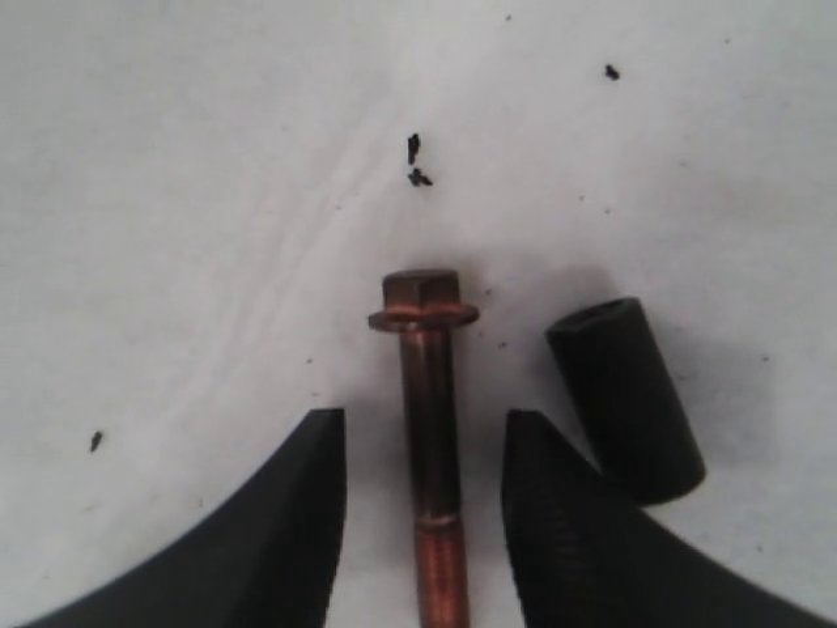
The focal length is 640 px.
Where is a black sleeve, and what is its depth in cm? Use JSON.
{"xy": [627, 397], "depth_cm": 11.1}
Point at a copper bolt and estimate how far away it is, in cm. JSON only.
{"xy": [429, 431], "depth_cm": 11.5}
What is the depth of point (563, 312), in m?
0.128
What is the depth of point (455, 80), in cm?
12.9
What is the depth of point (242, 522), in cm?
7.9
